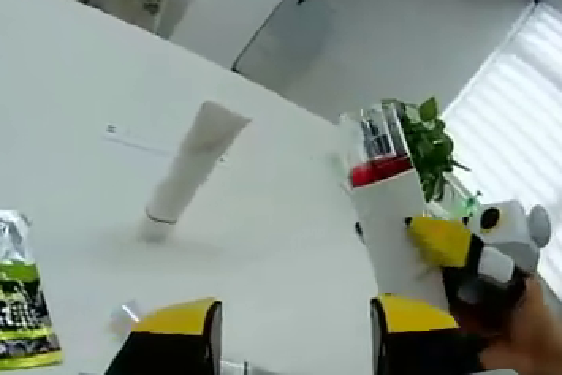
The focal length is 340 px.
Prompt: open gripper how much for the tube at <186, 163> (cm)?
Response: 4.1 centimeters or so.

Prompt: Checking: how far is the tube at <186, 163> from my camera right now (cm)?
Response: Depth: 33.6 centimeters.

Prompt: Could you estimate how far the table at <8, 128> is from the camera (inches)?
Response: I'd estimate 12.0 inches.

